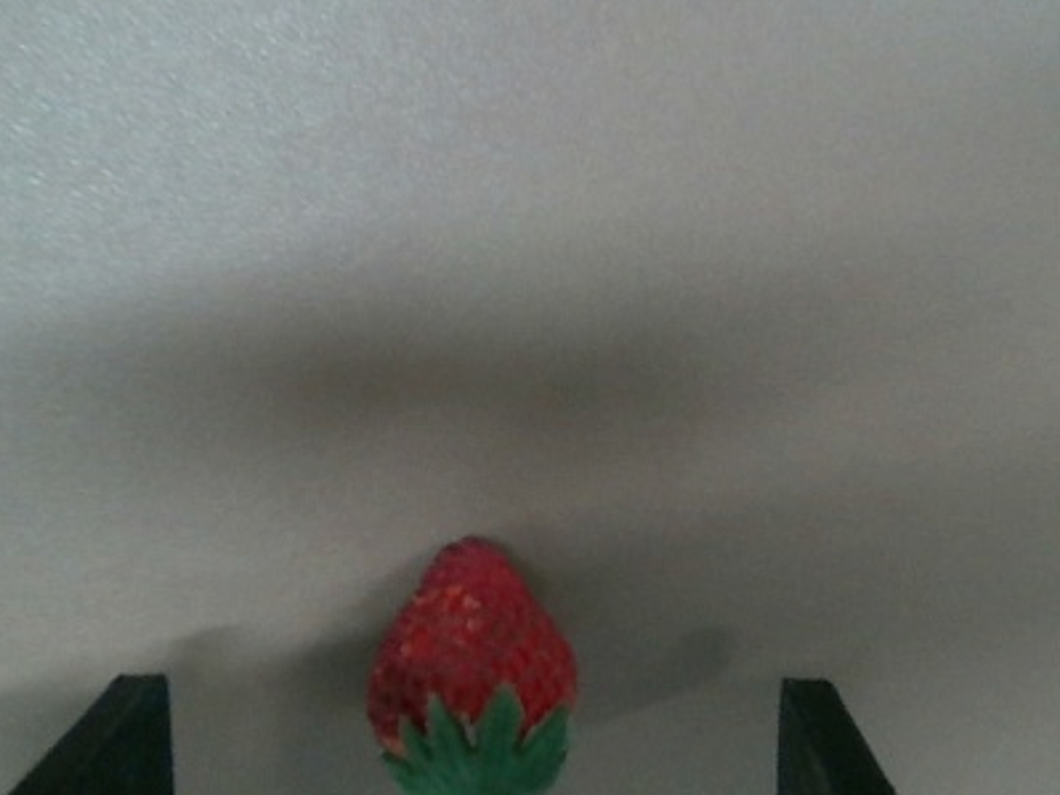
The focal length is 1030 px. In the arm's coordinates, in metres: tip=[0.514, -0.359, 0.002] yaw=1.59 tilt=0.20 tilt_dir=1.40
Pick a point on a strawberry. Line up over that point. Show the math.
Strawberry: at (471, 684)
Spot straight below the gripper: (477, 701)
Offset right in the image ≈ -0.003 m
Offset up in the image ≈ 0.012 m
Image right, in the arm's axes = (cos(yaw), sin(yaw)) = (cos(1.59), sin(1.59)) = (-0.019, 1.000)
Image up, in the arm's axes = (-sin(yaw), cos(yaw)) = (-1.000, -0.019)
Move = offset right × image right + offset up × image up = -0.003 × (-0.019, 1.000) + 0.012 × (-1.000, -0.019) = (-0.012, -0.003) m
New position = tip + move = (0.514, -0.359) + (-0.012, -0.003) = (0.502, -0.362) m
Distance to move = √((-0.012)² + (-0.003)²) = 0.012 m
Lined up to begin with (within 0.02 m)? 0.012 < 0.02, so yes
